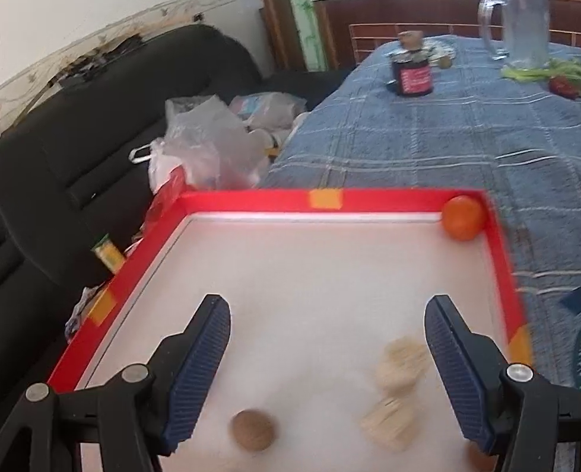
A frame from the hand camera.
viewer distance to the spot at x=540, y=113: 14 inches.
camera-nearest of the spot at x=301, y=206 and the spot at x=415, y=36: The spot at x=301, y=206.
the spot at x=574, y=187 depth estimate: 10 inches.
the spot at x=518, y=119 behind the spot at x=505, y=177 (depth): 3 inches.
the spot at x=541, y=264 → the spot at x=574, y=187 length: 4 inches.
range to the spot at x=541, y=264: 8 inches.
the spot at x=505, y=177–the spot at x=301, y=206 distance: 7 inches.
